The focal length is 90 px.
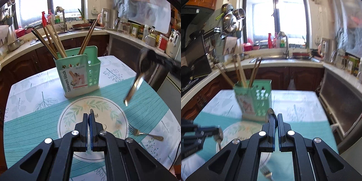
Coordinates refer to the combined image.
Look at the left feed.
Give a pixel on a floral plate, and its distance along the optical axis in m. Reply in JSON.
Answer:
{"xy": [73, 111], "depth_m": 0.267}

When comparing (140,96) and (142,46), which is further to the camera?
(142,46)

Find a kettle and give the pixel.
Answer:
(111, 18)

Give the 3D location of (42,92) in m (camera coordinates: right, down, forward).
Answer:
(-0.203, 0.004, 0.322)

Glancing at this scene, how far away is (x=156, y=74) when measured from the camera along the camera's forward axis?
0.528 m

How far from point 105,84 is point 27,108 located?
1.099 ft

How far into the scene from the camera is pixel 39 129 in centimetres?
21.6

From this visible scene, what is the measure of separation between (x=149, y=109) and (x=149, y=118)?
0.040 m

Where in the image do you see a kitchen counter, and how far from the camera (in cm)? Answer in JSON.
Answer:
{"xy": [31, 44], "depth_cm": 55.8}

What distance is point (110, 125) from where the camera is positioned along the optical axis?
23.6 cm

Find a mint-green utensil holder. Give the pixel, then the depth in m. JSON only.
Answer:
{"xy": [79, 75], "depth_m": 0.247}

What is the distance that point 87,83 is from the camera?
11.12 inches

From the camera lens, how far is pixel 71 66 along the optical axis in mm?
220

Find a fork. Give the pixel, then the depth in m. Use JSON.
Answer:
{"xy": [143, 133], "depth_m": 0.208}

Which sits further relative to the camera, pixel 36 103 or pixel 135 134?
pixel 36 103

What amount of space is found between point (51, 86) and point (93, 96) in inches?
7.49

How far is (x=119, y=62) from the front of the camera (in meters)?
0.494

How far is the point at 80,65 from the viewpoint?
0.228 meters

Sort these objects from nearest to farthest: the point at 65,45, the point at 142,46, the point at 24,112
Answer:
1. the point at 24,112
2. the point at 142,46
3. the point at 65,45

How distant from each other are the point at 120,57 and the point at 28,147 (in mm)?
987

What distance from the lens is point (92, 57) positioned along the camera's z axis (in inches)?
10.92

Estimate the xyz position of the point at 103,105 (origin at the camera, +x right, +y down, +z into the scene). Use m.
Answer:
(0.045, 0.051, 0.283)
